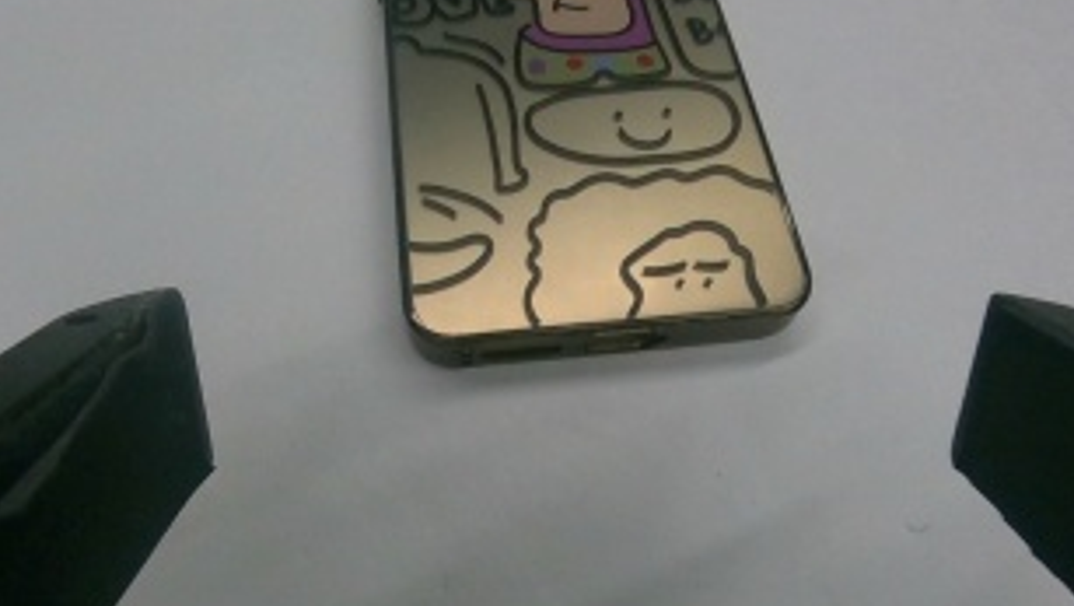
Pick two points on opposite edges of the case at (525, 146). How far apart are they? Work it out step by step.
Physical size ≈ 7.9 cm
Edge pixels: (392, 157), (761, 127)
Size in the image = √((761 - 392)² + (157 - 127)²) = 370 px
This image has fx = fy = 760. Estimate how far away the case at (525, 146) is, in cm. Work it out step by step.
Depth = focal length × physical size / size in the image = 760 × 7.9 / 370 = 16.2 cm
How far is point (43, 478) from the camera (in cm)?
6.1
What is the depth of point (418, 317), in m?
0.139
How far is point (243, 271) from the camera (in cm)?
15.3
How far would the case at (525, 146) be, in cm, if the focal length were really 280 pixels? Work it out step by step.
Depth = focal length × physical size / size in the image = 280 × 7.9 / 370 = 6.0 cm
